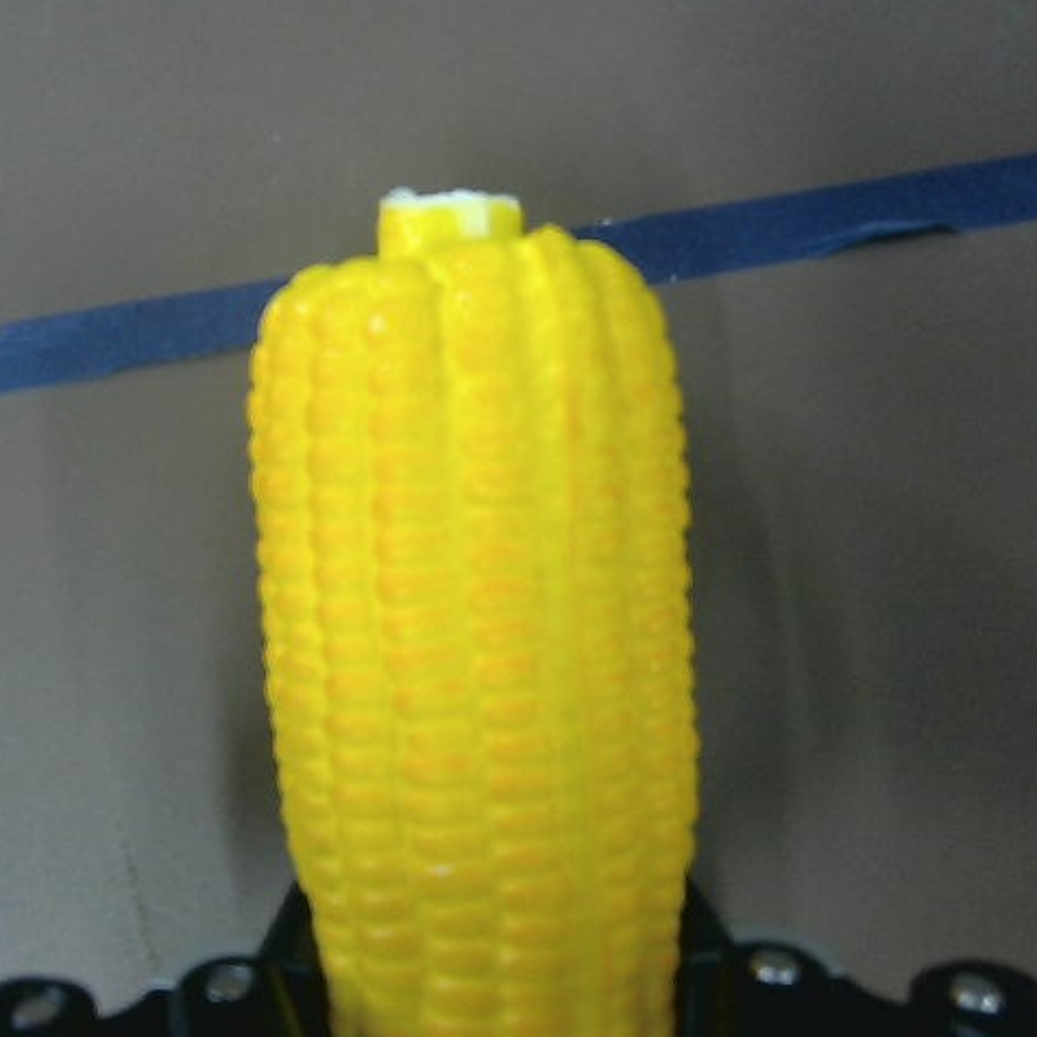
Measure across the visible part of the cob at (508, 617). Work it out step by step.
True size ≈ 4.8 cm
Endpoints: (263, 626), (689, 611)
Apparent size = √((689 - 263)² + (626 - 611)²) = 426 px
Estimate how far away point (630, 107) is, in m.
0.14
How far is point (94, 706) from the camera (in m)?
0.14
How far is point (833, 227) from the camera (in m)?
0.15
